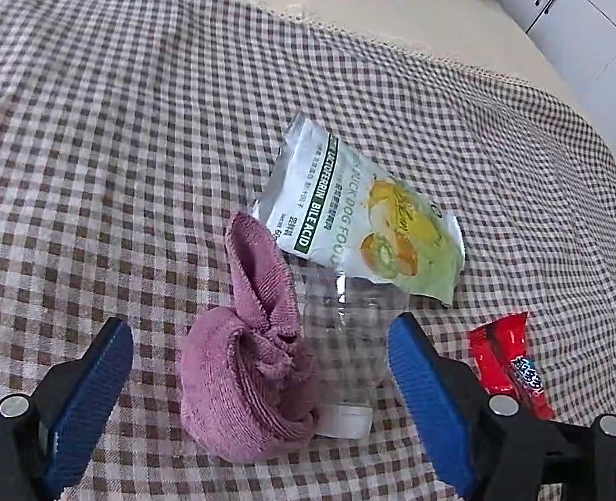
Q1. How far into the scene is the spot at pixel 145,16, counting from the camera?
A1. 33 cm.

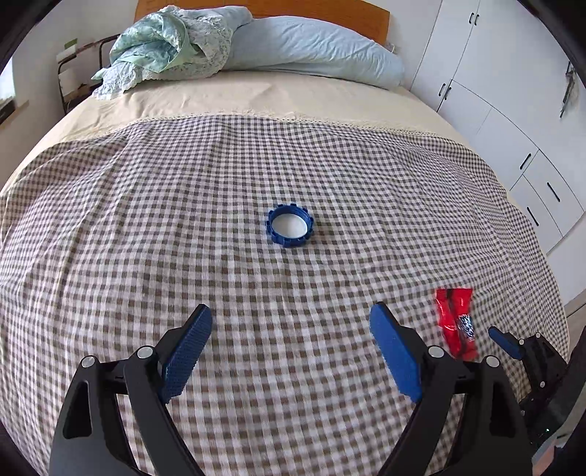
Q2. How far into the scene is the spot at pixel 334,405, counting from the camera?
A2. 16 cm.

